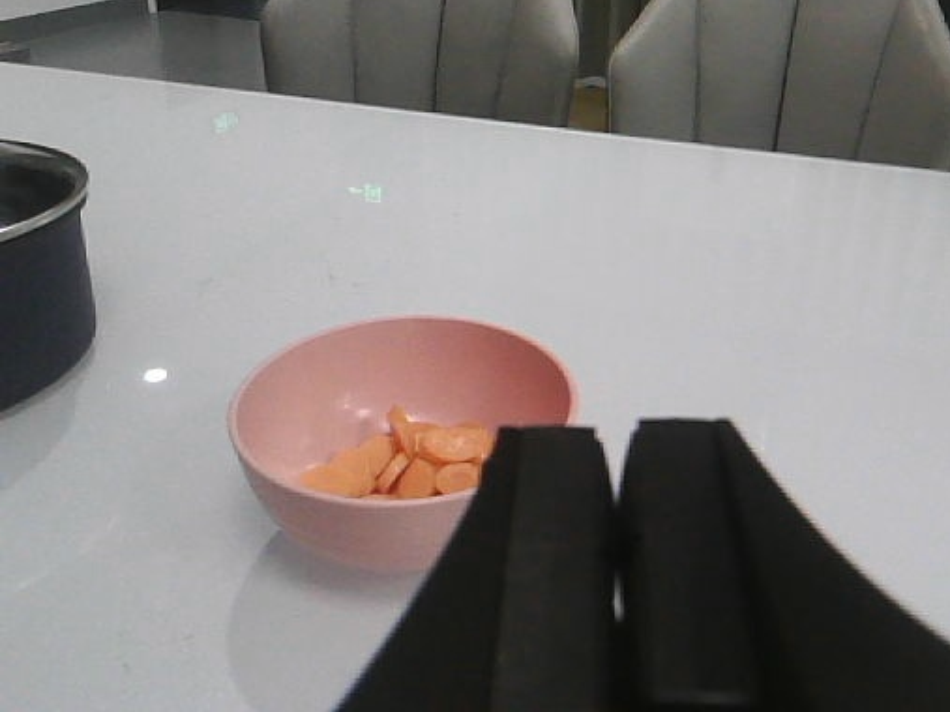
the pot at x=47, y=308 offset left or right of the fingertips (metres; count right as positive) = -0.267
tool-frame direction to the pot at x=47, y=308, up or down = down
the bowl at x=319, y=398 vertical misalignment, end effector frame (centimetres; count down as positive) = 14.1
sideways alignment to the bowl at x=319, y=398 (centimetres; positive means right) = -12.8
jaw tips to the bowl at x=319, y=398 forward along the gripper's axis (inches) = 10.4
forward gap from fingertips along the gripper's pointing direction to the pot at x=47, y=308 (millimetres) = 307
